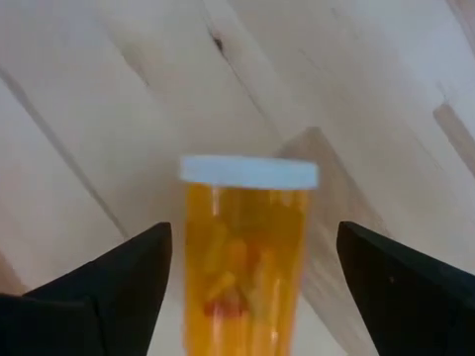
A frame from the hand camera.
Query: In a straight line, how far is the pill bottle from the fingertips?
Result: 1.9 cm.
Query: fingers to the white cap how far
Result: 2.6 cm.
